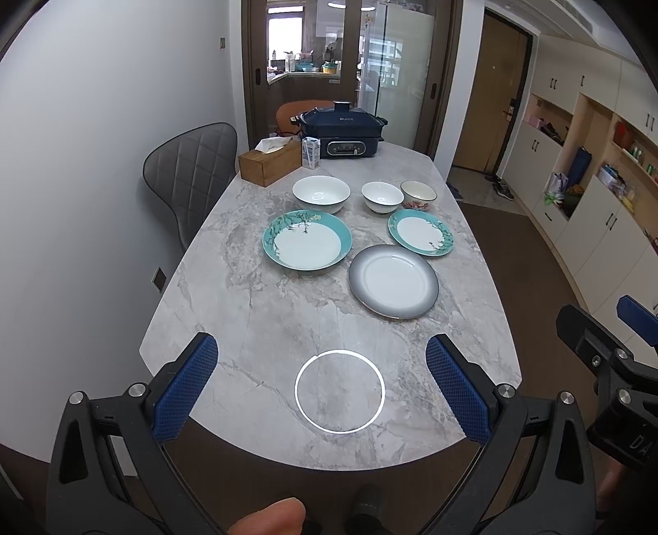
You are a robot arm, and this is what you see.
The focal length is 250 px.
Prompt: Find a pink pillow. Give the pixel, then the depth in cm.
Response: I'd need a view that shows the pink pillow, and this one doesn't.

